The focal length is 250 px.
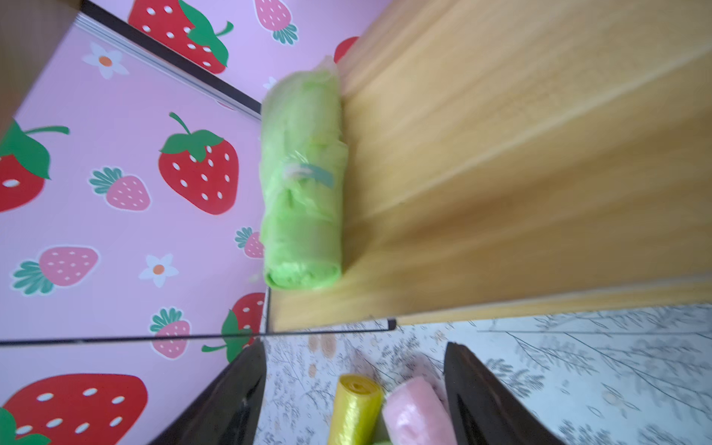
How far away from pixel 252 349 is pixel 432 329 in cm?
24.3

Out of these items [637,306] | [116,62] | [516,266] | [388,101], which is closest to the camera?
[516,266]

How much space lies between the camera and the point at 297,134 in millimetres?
145

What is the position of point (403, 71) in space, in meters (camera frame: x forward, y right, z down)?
(0.161, 0.030, -0.090)

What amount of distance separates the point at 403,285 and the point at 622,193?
0.080 metres

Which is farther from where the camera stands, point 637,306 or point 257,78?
point 257,78

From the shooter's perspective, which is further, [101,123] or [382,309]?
[101,123]

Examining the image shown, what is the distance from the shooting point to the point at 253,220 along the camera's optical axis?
65.3 cm

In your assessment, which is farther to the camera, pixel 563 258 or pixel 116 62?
pixel 116 62

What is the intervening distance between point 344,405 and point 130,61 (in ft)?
2.338

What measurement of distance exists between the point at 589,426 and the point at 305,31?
61.7cm

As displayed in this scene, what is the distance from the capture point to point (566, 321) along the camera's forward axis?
211 mm

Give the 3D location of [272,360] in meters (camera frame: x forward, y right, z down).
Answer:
(0.503, -0.167, 0.255)

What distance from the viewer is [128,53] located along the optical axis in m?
0.506

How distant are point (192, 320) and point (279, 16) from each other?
59.0cm

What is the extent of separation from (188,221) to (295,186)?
1.777 feet

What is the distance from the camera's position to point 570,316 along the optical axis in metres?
0.210

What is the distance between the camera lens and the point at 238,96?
2.073 ft

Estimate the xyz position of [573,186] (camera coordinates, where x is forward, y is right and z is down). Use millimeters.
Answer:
(85, 72, -11)

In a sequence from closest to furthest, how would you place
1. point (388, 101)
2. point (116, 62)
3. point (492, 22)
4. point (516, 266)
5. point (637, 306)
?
point (516, 266), point (492, 22), point (388, 101), point (637, 306), point (116, 62)

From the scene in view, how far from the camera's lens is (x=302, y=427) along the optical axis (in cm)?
40.2

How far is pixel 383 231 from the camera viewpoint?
13.9cm

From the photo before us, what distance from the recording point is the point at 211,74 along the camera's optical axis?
0.588 metres
